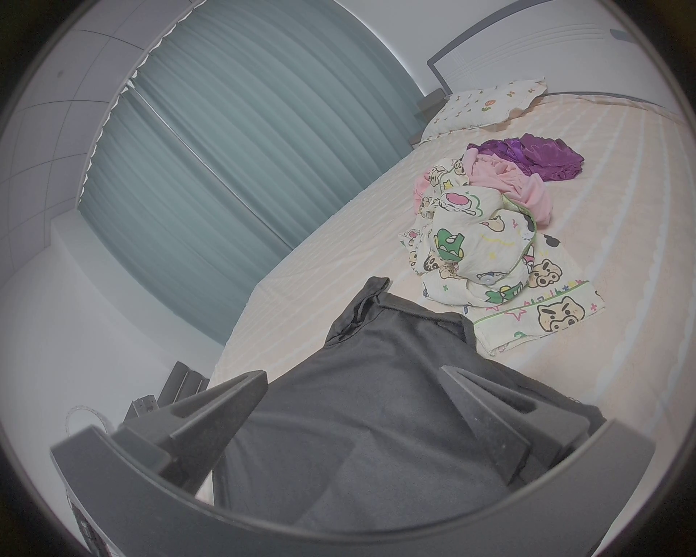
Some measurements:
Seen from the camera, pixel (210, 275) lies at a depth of 1.62 meters.
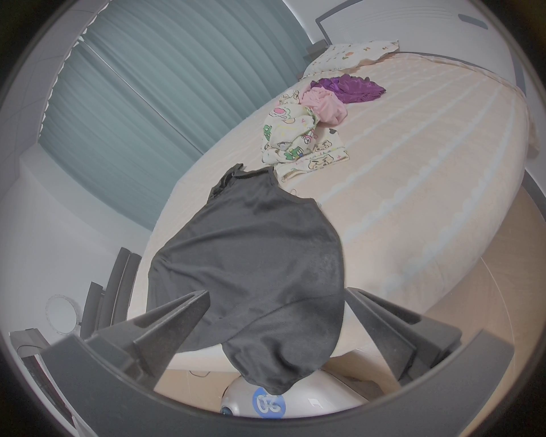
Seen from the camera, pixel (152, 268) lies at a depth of 0.47 meters.
